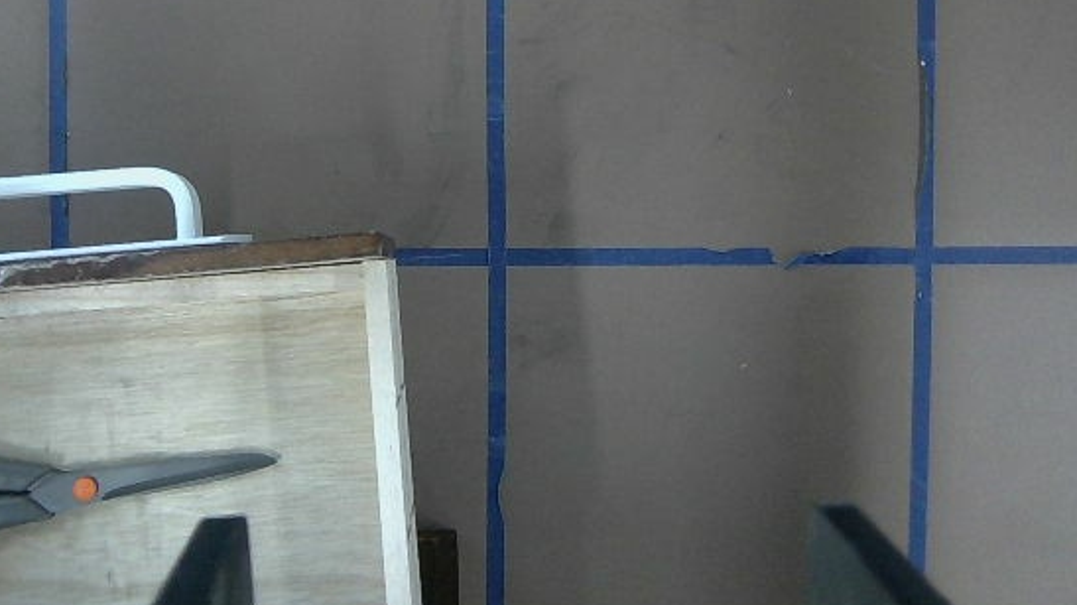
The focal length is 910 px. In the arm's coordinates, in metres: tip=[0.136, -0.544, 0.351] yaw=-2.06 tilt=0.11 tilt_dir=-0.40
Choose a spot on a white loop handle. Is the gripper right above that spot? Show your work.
White loop handle: at (125, 178)
Going straight down, the gripper lands at: (485, 310)
Error right in the image: about -0.147 m
Error up in the image: about 0.071 m
Image right, in the arm's axes = (cos(yaw), sin(yaw)) = (cos(-2.06), sin(-2.06)) = (-0.470, -0.883)
Image up, in the arm's axes = (-sin(yaw), cos(yaw)) = (0.883, -0.470)
Move = error right * image right + error up * image up = -0.147 * (-0.470, -0.883) + 0.071 * (0.883, -0.470) = (0.132, 0.096) m
New position = tip + move = (0.136, -0.544) + (0.132, 0.096) = (0.268, -0.448) m
Length of the move = sqrt(0.132^2 + 0.096^2) = 0.163 m
Lined up (within 0.02 m)? 0.163 >= 0.02, so no
